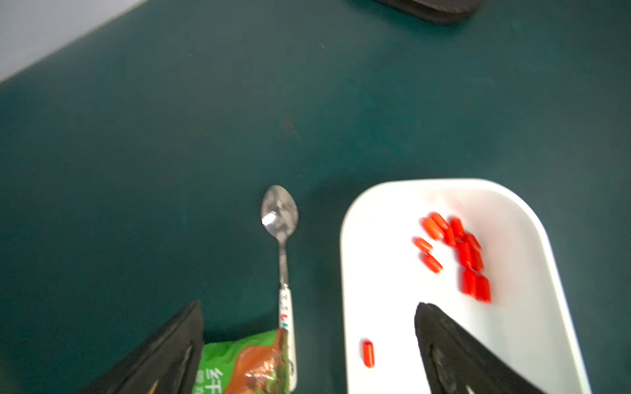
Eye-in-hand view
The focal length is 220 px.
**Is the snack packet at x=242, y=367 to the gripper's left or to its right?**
left

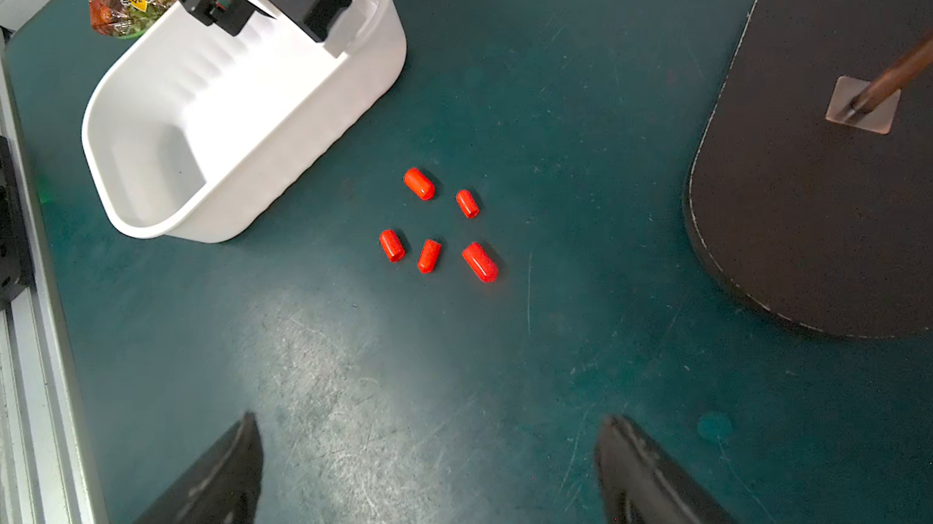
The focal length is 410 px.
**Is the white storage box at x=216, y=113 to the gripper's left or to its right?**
left

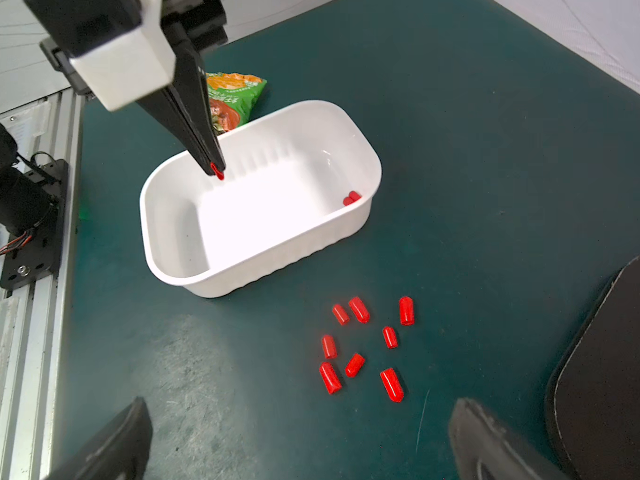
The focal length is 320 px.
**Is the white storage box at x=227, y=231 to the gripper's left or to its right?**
left

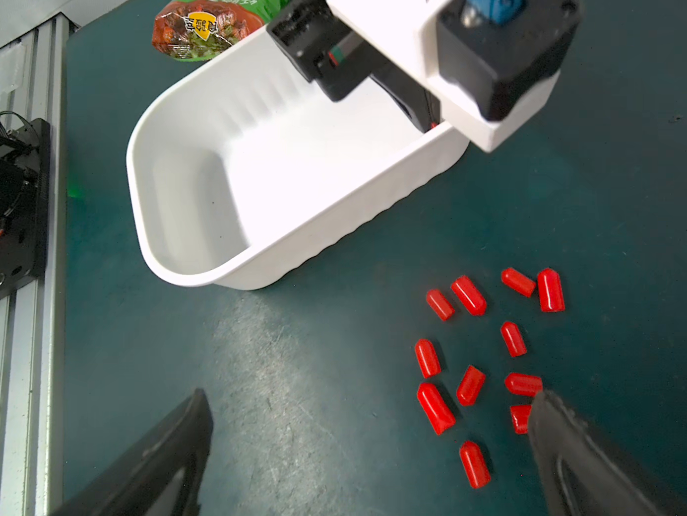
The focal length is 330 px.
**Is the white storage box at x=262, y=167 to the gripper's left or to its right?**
left

